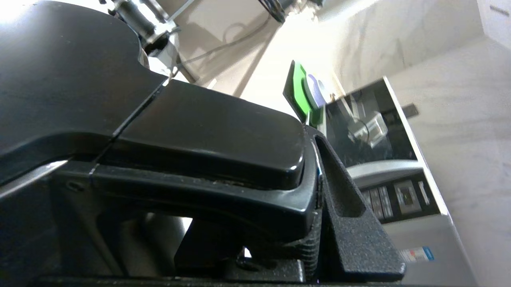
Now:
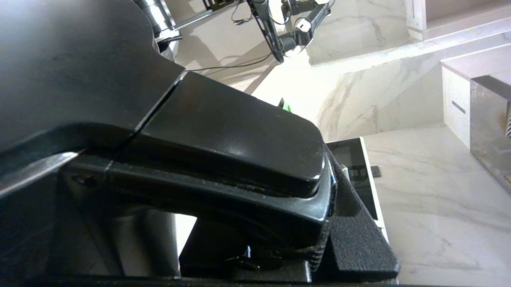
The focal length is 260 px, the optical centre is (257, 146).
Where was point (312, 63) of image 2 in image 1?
[318, 16]
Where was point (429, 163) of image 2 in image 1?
[473, 85]
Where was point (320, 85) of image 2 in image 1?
[331, 34]
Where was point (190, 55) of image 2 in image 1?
[192, 43]
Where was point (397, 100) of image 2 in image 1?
[421, 25]
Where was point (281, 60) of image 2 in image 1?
[282, 20]
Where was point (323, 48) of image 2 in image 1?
out of view
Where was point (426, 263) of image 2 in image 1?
[487, 194]
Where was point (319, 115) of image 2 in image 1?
[338, 66]
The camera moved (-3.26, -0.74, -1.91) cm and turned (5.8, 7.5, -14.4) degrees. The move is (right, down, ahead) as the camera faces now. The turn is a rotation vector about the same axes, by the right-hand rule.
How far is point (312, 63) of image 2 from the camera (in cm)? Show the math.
Match in image 1: (318, 16)
Lens distortion: small
Corrected for the turn = (318, 16) rotated by (-5.8, -7.5, 14.4) degrees = (307, 64)
Shift in x = 307 - 312 = -5 px, too small to triangulate
Depth ≈ 190.1 cm
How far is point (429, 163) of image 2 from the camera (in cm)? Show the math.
Match in image 1: (473, 85)
Lens distortion: small
Corrected for the turn = (473, 85) rotated by (-5.8, -7.5, 14.4) degrees = (424, 162)
Shift in x = 424 - 429 = -5 px, too small to triangulate
Depth ≈ 115.8 cm
